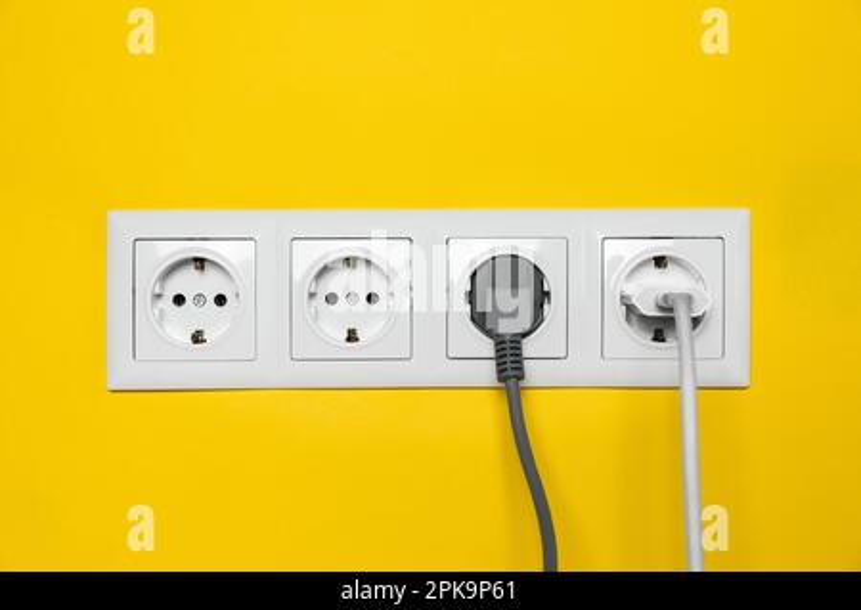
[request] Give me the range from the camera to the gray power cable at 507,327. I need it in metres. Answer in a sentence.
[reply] From the lens, the gray power cable at 507,327 is about 0.45 meters away.
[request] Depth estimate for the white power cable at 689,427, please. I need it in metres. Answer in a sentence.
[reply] The image puts the white power cable at 689,427 at a depth of 0.42 meters.
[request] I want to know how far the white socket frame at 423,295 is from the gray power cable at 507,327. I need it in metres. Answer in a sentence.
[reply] The distance of the white socket frame at 423,295 from the gray power cable at 507,327 is about 0.04 meters.
